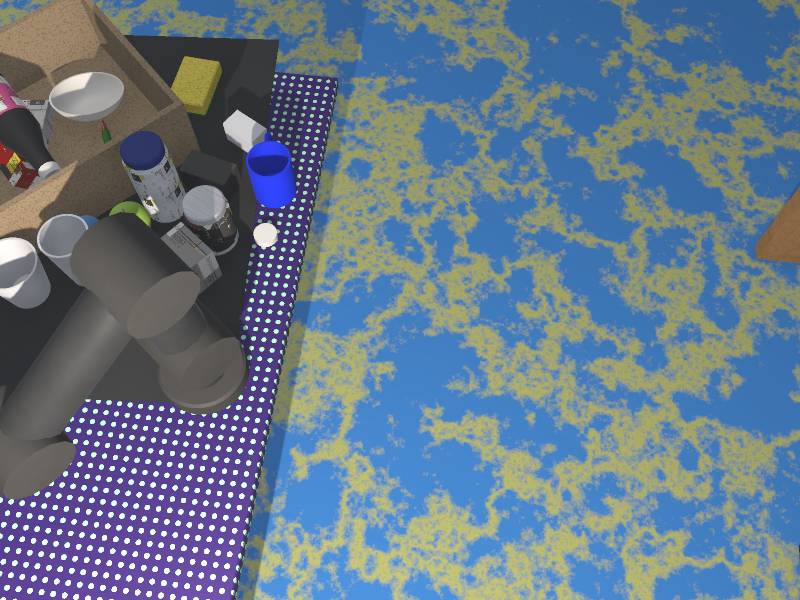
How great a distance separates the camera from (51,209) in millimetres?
1202

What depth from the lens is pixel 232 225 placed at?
1.22 metres

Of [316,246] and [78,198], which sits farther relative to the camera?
[316,246]

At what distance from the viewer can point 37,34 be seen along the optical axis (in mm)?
1326

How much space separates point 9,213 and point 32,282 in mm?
100

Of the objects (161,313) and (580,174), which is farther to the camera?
(580,174)

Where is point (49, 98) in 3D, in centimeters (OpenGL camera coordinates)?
(-55.2, 31.8, -132.2)

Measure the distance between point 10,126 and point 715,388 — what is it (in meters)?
1.49

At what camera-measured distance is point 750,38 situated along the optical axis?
7.600 feet

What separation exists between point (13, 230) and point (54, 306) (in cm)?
12.0

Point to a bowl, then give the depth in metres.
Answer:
(87, 96), 1.371 metres

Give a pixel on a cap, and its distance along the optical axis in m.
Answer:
[265,235], 1.252 m

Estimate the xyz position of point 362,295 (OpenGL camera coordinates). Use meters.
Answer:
(-0.088, 0.011, -1.970)

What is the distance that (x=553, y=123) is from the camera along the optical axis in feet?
7.18

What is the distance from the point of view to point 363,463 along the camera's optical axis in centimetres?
179.4

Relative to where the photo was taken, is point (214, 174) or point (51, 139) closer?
point (214, 174)

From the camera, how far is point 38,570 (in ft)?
3.45

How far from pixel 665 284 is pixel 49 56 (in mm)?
1394

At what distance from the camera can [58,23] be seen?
4.385 feet
